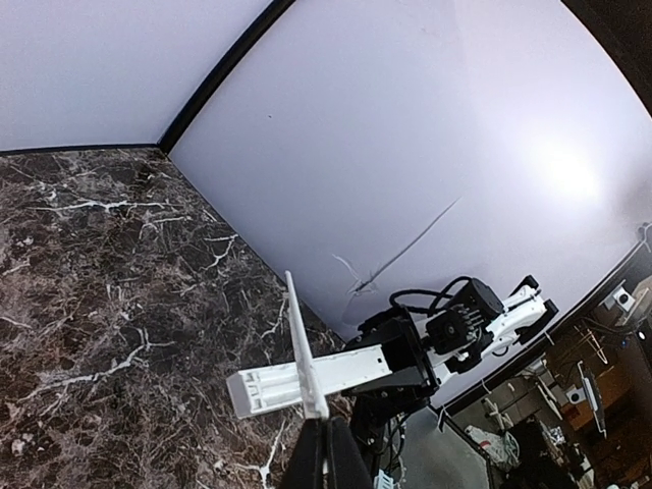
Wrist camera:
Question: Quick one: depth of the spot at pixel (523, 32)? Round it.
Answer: That's 0.58 m.

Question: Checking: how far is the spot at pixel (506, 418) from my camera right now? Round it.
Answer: I'd estimate 3.36 m.

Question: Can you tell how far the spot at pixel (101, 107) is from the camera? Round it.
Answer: The spot at pixel (101, 107) sits about 0.53 m away.

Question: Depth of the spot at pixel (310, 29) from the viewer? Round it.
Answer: It's 0.69 m away.

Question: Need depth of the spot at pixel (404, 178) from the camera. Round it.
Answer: Around 0.73 m.

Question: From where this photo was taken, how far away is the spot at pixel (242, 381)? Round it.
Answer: Its depth is about 0.21 m.

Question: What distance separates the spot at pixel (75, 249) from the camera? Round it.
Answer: Around 0.40 m.

